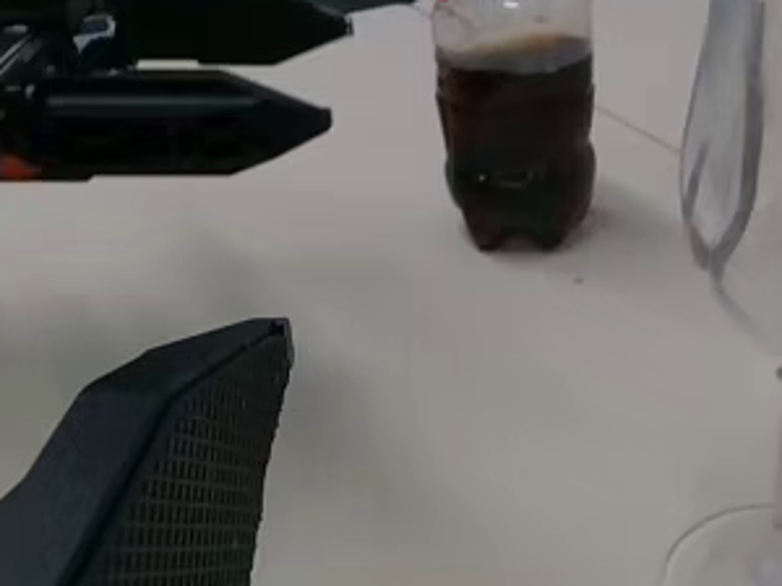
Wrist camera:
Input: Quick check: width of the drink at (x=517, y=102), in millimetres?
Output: 55 millimetres
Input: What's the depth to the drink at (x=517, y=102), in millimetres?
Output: 383 millimetres
